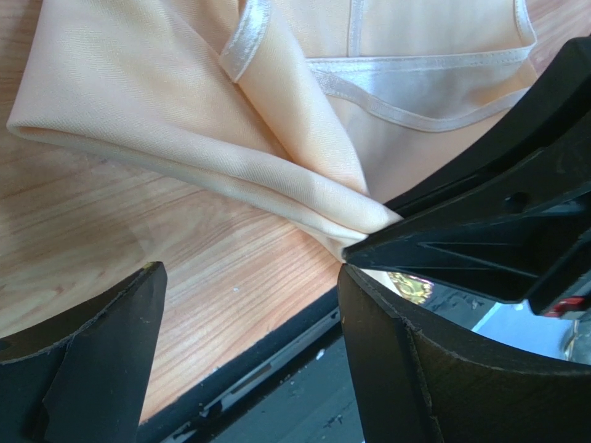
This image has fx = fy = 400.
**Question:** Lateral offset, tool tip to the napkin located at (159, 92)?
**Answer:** It comes to 3 centimeters left.

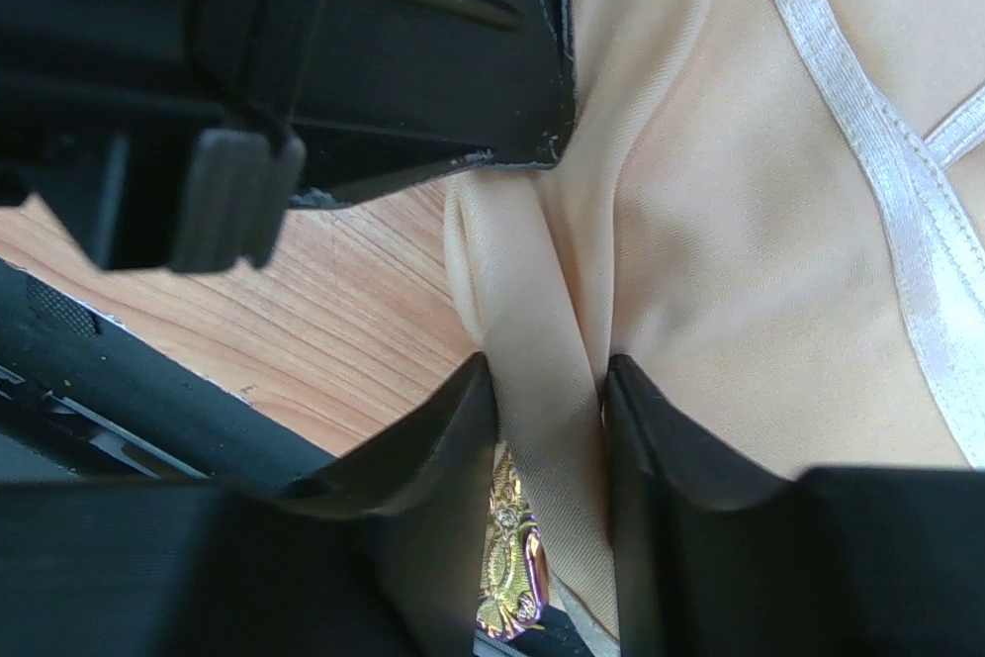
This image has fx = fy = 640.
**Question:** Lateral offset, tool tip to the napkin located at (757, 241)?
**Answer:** It comes to 5 centimeters right.

